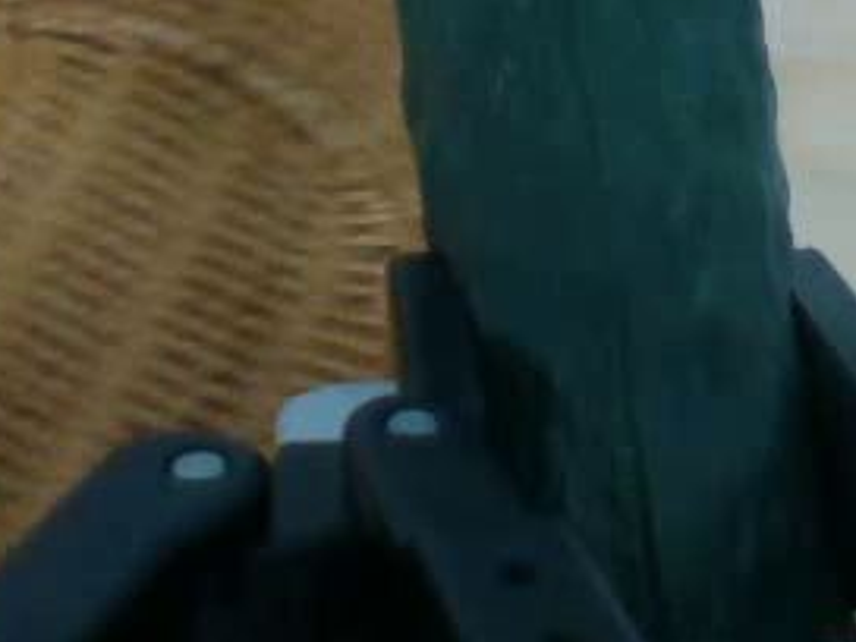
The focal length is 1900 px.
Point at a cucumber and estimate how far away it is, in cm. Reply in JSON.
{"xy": [593, 99], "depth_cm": 16.1}
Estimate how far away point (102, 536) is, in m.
0.13
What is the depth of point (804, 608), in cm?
15.6
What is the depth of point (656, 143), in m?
0.16
